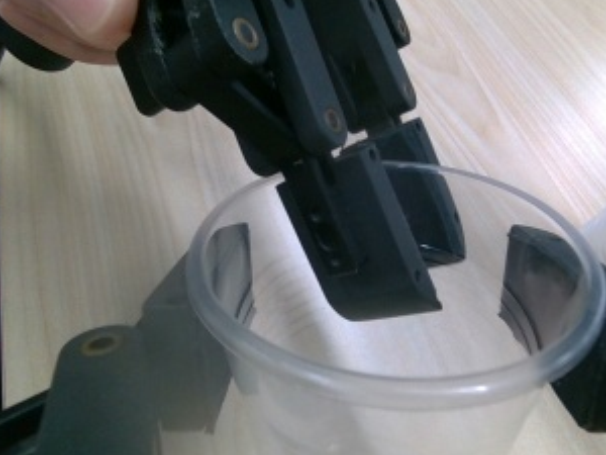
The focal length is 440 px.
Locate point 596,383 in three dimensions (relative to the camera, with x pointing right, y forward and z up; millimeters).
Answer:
(48, 68, -26)

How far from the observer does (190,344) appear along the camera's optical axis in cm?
7.2

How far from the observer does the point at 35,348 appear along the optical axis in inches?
6.49

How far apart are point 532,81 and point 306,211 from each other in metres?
0.253

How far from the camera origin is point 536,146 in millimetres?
248

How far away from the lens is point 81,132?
0.218 m

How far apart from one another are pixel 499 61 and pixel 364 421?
294 mm

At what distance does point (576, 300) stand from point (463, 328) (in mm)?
114

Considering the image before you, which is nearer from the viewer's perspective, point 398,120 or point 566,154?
point 398,120

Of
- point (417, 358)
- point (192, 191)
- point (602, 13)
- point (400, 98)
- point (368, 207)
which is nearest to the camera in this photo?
point (368, 207)

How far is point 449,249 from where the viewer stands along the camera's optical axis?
0.095 m

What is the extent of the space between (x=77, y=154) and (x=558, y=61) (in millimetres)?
309

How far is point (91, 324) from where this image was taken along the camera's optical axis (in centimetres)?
17.0

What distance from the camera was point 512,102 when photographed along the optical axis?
10.51 inches

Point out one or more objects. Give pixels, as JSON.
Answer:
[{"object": "single clear plastic cup", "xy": [398, 381]}]

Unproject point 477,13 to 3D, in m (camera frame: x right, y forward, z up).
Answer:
(0.131, 0.318, 0.161)

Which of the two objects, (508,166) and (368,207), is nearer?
(368,207)

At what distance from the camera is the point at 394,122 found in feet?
0.408
